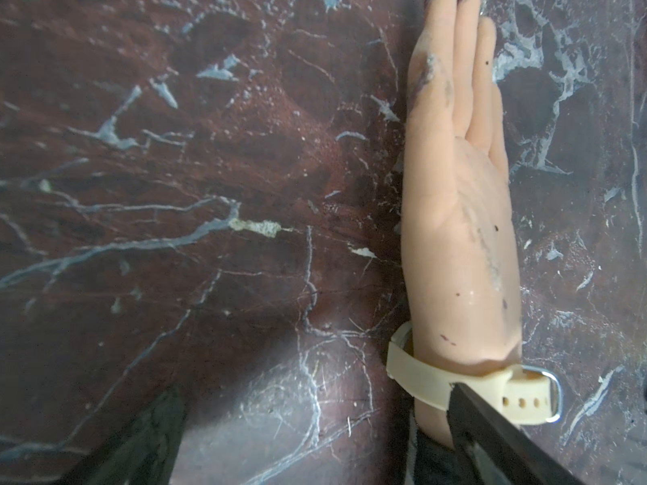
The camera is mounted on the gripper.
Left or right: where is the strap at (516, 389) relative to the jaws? right
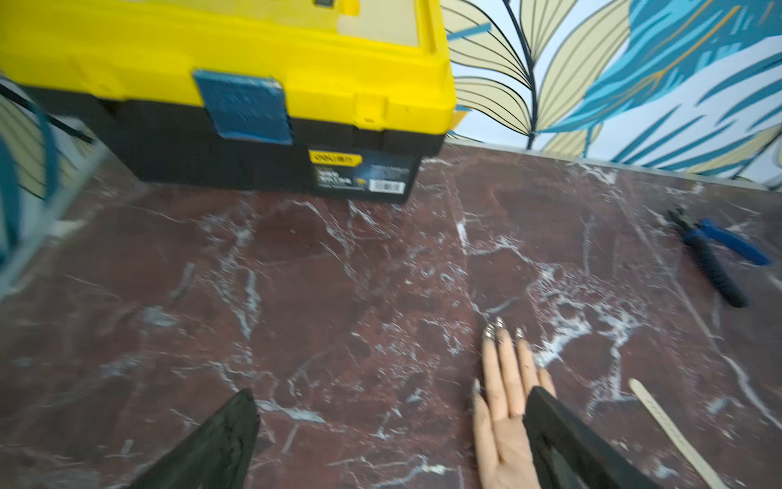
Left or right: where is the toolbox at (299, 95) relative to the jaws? left
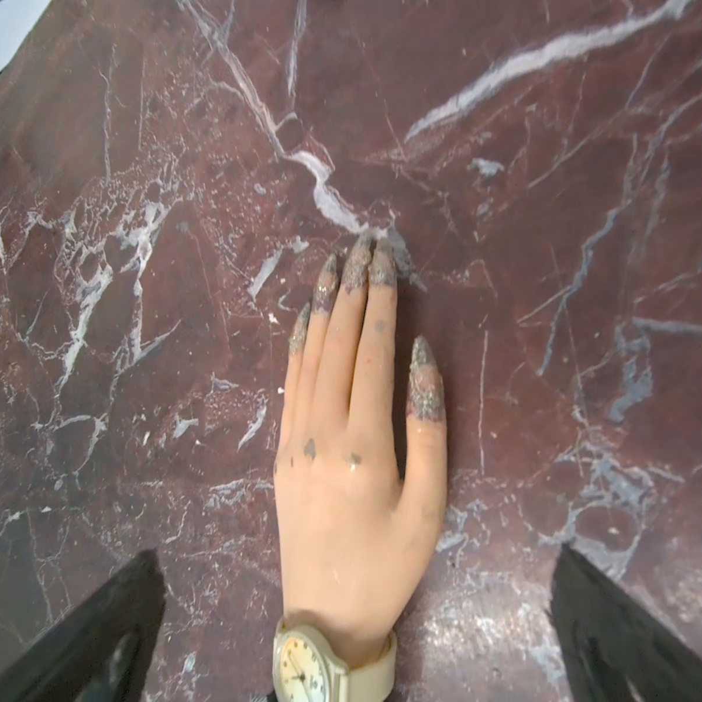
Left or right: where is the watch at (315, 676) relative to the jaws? left
